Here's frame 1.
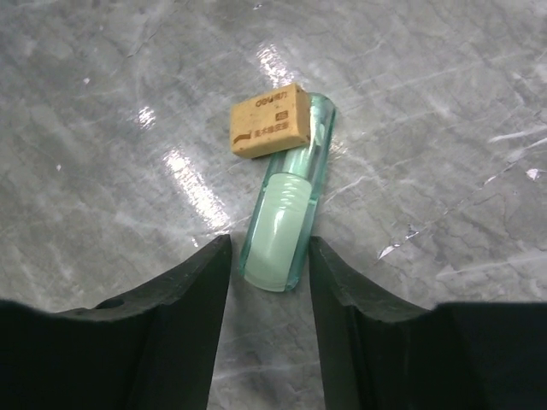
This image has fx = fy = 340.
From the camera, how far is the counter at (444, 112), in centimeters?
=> 14.7 centimetres.
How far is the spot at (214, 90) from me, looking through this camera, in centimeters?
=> 15.6 centimetres.
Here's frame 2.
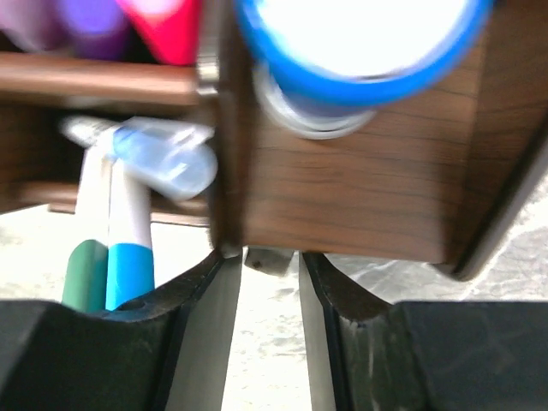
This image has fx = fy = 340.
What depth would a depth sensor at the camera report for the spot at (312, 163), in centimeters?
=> 10.2 centimetres.
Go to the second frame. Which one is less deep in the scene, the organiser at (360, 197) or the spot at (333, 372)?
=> The spot at (333, 372).
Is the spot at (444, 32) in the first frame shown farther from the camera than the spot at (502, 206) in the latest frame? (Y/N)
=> Y.
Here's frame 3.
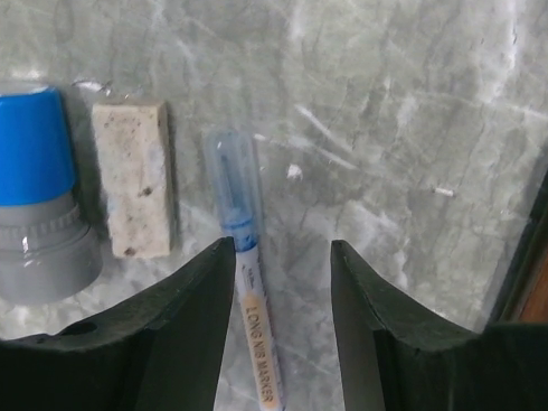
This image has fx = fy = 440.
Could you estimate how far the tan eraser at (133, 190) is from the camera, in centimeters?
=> 14.4 centimetres.
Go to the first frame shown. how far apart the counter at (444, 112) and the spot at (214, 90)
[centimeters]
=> 10.4 centimetres.
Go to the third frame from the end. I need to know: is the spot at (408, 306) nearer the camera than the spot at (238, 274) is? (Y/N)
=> Y.
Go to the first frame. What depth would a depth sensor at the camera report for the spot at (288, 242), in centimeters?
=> 13.9 centimetres.
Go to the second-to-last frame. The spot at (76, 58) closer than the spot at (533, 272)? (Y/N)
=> Y.
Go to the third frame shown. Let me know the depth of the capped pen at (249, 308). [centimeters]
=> 16.9 centimetres.
